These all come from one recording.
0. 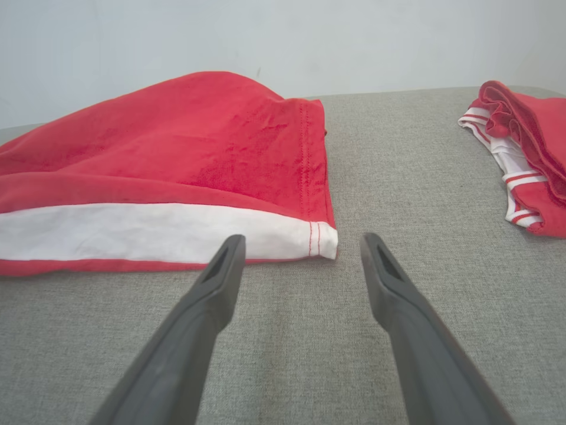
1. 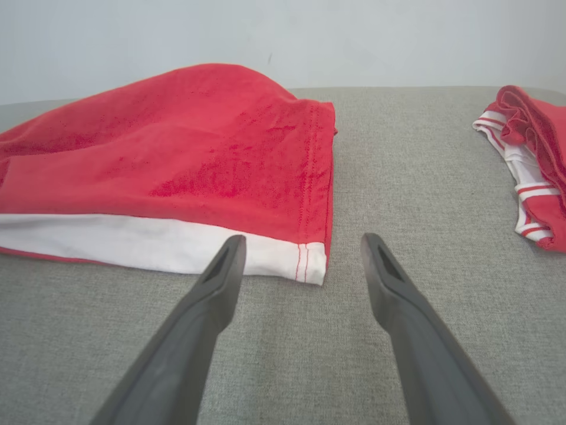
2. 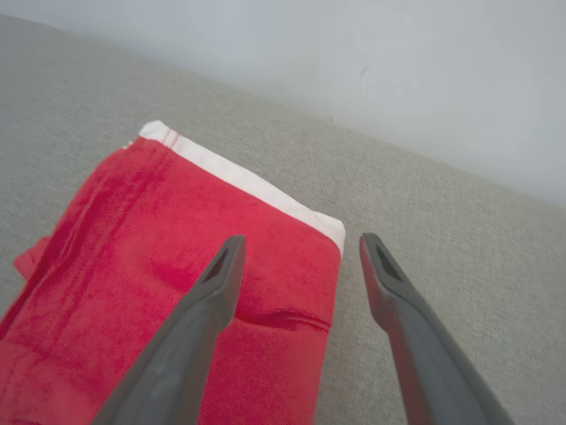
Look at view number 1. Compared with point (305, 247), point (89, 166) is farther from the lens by 1.8 inches.
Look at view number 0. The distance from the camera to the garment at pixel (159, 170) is 8.5 inches.
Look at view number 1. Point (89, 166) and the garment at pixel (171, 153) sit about 2.6 inches from each other.
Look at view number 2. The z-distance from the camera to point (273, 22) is 16.6 inches.
